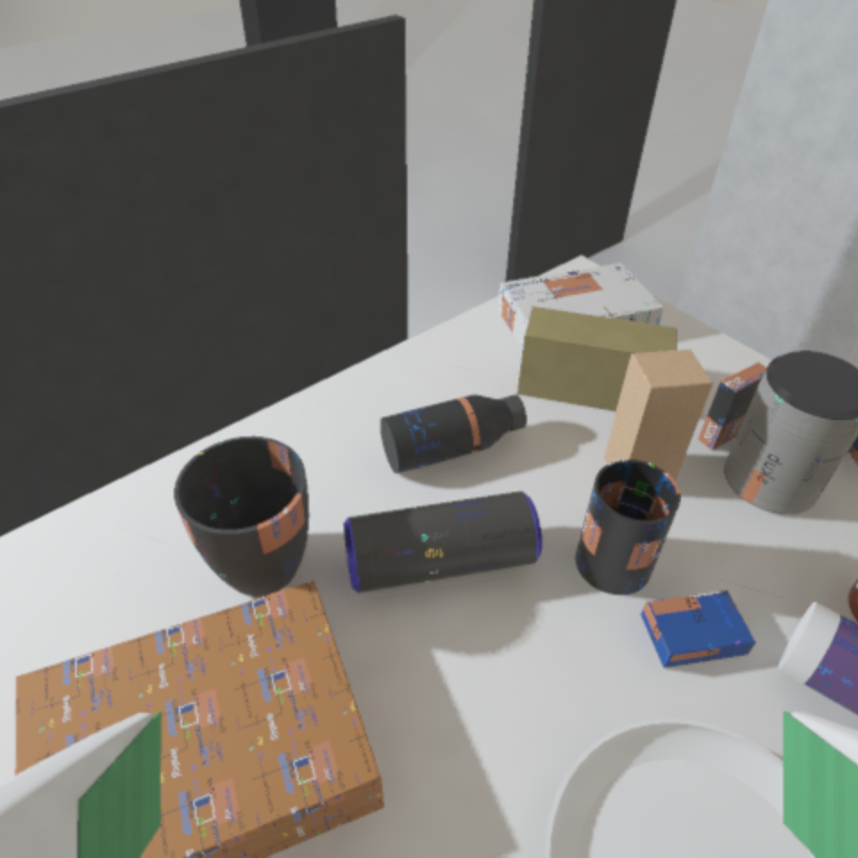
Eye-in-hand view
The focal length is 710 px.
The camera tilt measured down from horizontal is 44 deg.
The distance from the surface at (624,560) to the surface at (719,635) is 3.0 in.
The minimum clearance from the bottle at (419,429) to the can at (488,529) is 2.1 in.
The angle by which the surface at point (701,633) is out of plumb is 90 deg.
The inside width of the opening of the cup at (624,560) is 2.0 in.
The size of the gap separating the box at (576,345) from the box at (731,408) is 1.5 in.
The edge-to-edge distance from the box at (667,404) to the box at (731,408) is 1.7 in.
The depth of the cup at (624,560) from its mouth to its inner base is 3.1 in.
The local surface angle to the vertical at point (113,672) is 90 deg.
